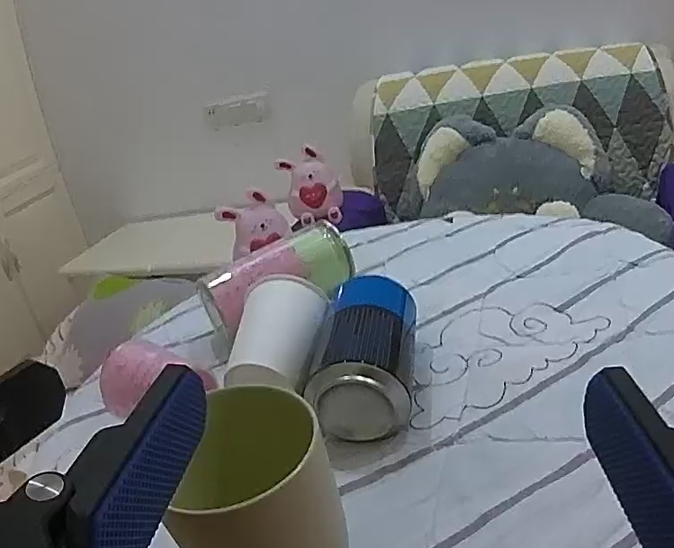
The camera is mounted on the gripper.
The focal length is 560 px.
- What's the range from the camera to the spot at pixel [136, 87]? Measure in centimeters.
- Approximately 167.6 cm.
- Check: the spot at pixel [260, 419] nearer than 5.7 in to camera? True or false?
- False.
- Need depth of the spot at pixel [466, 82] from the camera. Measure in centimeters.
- Approximately 115.5 cm.
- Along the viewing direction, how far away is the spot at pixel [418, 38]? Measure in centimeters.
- Approximately 125.2 cm.
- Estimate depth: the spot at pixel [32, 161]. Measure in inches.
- Approximately 75.0 in.
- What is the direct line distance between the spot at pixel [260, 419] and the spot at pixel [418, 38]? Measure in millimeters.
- Approximately 1214 mm.
